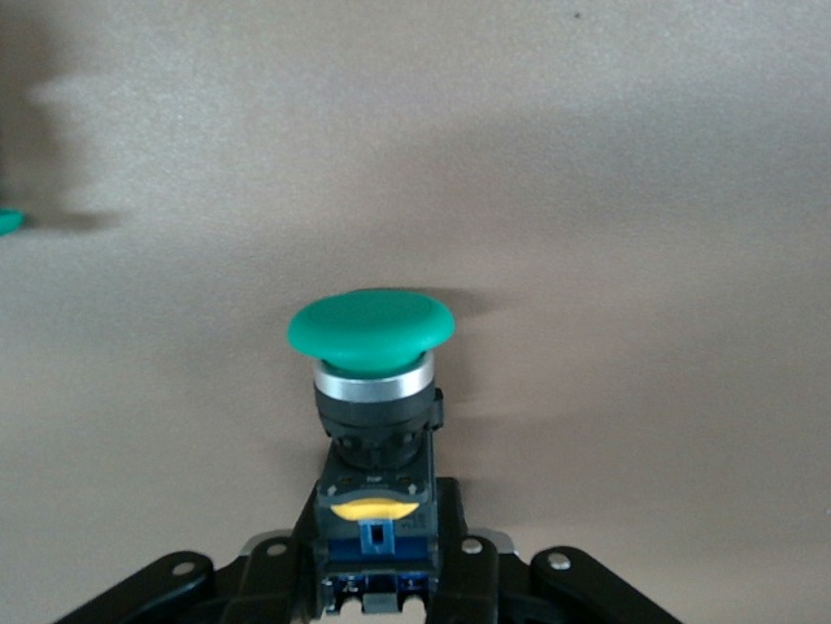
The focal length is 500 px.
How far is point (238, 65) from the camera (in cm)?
11.8
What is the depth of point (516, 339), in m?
0.139
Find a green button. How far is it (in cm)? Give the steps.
Location: (368, 332)
Edge pixels: (288, 333), (451, 333)
Apparent size = 451 - 288 = 163 px
Actual size ~ 3.8 cm
Distance = focal length * actual size / apparent size = 500 * 3.8 / 163 = 11.7 cm
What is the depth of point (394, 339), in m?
0.109
